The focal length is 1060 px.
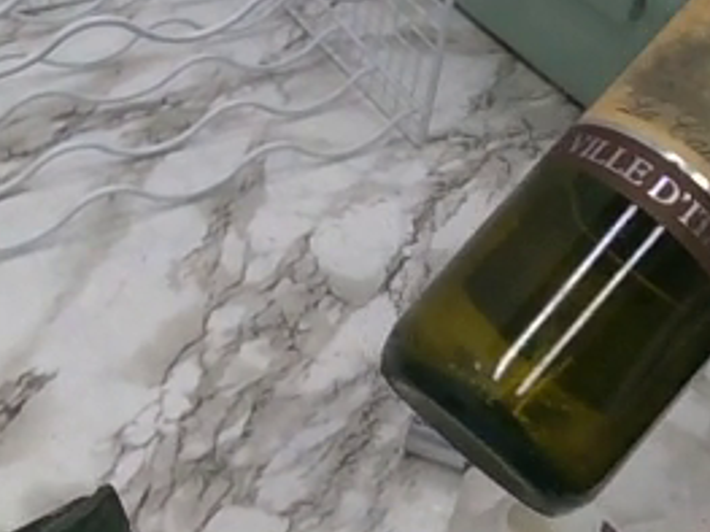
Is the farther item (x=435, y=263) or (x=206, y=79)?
(x=206, y=79)

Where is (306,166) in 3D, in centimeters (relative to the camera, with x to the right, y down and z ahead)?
(-2.6, -5.4, 60.6)

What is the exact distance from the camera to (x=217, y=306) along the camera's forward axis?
524 millimetres

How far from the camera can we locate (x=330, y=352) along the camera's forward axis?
513 mm

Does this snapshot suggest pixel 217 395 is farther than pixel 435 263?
No

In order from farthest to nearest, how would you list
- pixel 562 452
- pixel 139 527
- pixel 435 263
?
pixel 435 263
pixel 139 527
pixel 562 452

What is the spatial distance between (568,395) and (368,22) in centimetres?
48.8

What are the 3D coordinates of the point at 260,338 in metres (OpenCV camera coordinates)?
(-0.044, 0.035, 0.513)

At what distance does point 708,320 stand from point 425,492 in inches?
8.56

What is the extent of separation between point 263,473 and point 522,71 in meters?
0.357

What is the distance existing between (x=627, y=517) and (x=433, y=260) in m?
0.175

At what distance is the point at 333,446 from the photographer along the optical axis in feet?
1.556

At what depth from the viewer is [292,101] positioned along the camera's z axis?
643 mm

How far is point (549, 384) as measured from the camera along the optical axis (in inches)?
10.40

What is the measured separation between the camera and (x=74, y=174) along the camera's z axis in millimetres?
577

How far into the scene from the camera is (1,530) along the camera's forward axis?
1.402ft

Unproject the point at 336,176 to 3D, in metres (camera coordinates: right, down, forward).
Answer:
(-0.009, -0.048, 0.602)

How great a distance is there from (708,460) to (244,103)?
1.063 ft

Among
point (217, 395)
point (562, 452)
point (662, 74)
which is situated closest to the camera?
point (562, 452)

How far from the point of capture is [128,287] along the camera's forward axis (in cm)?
52.5

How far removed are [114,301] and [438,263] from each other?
0.542 ft

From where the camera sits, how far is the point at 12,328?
1.641 ft

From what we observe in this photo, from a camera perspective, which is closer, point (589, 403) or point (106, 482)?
point (589, 403)
